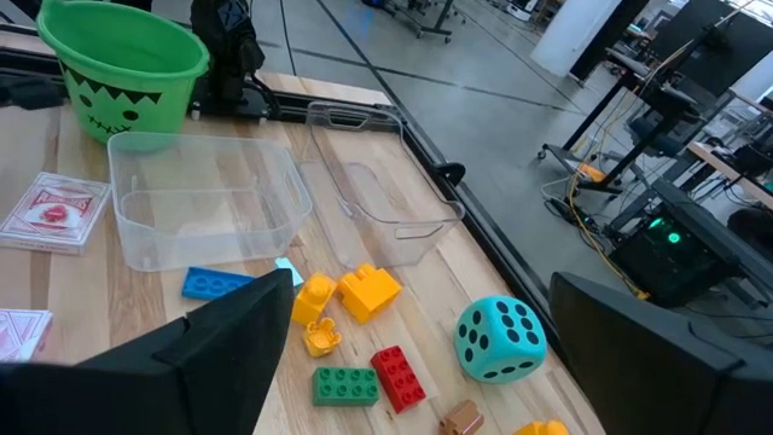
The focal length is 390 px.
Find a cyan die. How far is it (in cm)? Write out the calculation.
Position in the image: (500, 342)
Edge pixels: (455, 339), (545, 339)
Size in the image = 545 - 455 = 90 px
Physical size ≈ 10.7 cm
Distance from the camera = focal length × physical size / size in the image = 390 × 10.7 / 90 = 46.4 cm
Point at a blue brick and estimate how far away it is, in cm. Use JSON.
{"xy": [208, 283], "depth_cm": 41.8}
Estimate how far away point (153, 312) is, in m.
0.386
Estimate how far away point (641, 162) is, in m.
3.809
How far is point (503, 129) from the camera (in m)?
4.000
